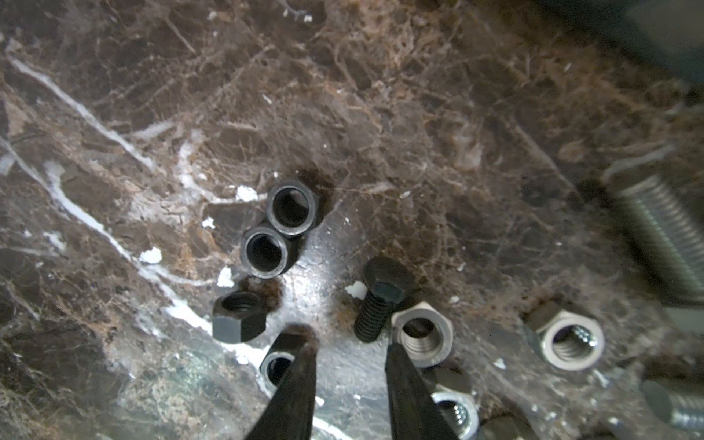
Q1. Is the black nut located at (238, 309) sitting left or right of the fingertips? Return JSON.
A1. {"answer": "left"}

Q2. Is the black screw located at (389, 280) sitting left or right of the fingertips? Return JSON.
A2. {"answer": "right"}

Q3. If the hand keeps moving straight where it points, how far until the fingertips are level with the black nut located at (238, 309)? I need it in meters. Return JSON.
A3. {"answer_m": 0.013}

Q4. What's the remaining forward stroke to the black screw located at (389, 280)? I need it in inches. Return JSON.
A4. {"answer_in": 0.3}

